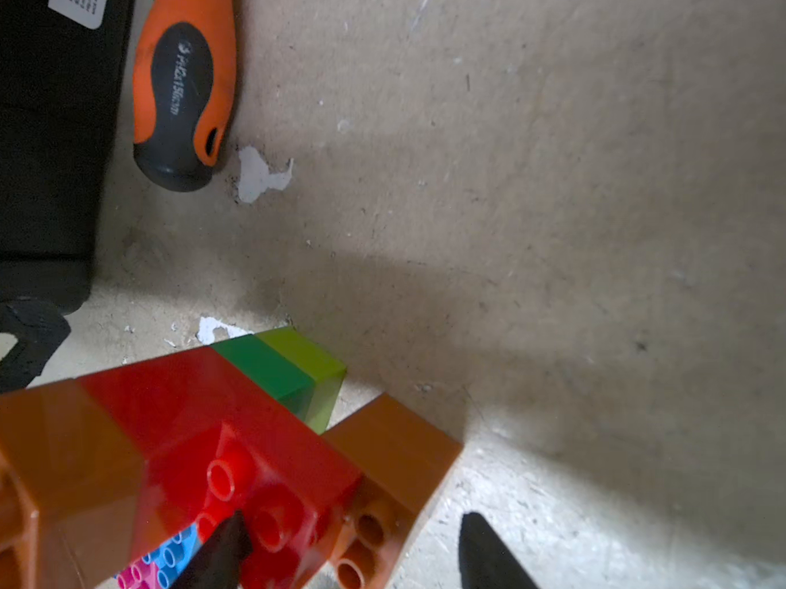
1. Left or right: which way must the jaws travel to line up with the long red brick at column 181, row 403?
Pretty sure it's left.
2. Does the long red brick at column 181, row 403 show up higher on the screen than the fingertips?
Yes.
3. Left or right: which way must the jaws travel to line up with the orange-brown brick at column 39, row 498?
Pretty sure it's left.
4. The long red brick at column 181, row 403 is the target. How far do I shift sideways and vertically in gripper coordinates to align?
Move the gripper 0.044 metres left and 0.025 metres up.
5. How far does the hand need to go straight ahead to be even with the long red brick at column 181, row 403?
About 0.017 metres along the axis.
